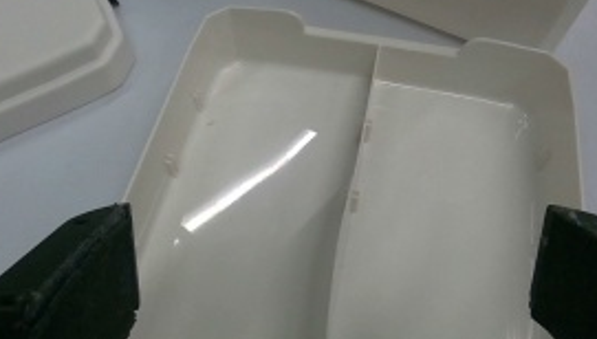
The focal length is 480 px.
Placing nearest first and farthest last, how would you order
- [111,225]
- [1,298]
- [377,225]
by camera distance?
[1,298] < [111,225] < [377,225]

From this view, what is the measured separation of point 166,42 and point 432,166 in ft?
0.51

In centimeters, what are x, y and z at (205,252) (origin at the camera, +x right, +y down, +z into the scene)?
(-3.8, 3.4, 19.6)

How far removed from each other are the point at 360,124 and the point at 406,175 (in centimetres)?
3.4

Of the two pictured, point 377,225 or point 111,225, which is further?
point 377,225

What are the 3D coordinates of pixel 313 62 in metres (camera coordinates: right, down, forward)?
(0.008, -0.053, 0.243)

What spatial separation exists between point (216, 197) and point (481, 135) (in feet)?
0.42

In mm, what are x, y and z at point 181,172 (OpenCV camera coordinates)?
(-53, 2, 216)

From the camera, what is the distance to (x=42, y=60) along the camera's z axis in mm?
217

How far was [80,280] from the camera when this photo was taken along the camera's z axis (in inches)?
2.82

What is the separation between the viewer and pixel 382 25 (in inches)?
10.46

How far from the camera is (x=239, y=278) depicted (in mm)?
190

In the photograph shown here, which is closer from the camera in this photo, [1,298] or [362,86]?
[1,298]

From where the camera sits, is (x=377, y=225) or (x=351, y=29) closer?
(x=377, y=225)

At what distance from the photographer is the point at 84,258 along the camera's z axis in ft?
0.24

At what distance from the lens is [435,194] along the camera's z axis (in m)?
0.21

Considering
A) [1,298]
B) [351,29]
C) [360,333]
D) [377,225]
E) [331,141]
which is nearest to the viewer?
[1,298]

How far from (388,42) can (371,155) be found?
0.176ft

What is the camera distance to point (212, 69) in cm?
23.9

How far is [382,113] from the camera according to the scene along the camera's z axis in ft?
0.77

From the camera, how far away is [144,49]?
25.7cm

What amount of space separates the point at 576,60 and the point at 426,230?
0.13 m

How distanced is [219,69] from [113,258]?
173 millimetres
